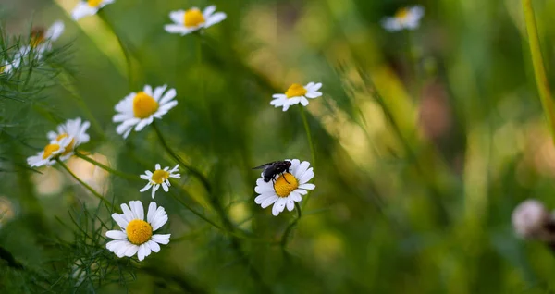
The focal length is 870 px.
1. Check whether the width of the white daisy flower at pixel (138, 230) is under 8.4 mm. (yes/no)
no
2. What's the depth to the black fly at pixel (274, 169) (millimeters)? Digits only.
263
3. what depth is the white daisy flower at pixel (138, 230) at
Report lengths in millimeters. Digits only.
259
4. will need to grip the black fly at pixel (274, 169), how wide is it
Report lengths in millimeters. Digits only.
5
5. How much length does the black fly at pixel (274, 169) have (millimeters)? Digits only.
11
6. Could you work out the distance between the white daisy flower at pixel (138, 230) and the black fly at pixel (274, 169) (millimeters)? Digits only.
44
